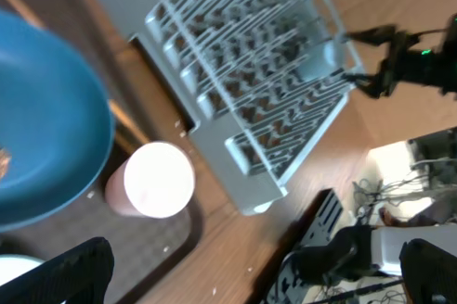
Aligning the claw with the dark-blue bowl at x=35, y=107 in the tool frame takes 0.24 metres to the left and 0.03 metres down.
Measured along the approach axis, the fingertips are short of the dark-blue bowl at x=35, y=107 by 0.23 metres.
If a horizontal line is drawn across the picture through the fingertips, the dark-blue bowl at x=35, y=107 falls above it.
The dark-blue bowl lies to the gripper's left.
